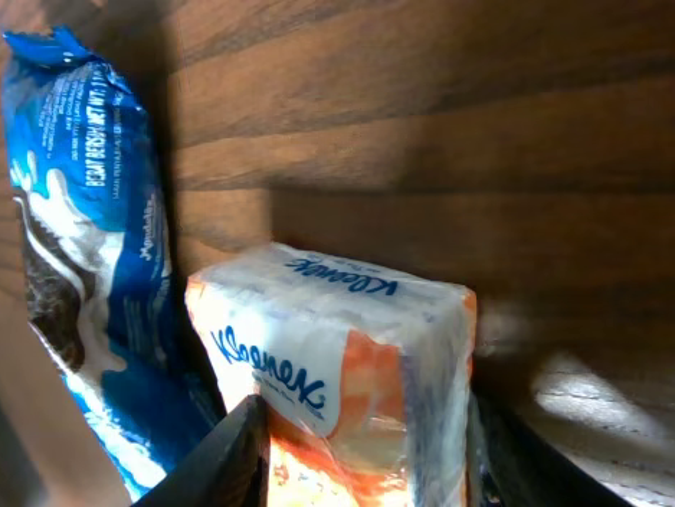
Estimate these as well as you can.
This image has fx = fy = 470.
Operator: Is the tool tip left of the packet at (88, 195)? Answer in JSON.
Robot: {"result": false}
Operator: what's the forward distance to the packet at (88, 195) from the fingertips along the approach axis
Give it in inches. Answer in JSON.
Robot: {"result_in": 1.1}
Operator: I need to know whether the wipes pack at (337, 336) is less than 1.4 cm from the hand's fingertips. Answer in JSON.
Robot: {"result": false}
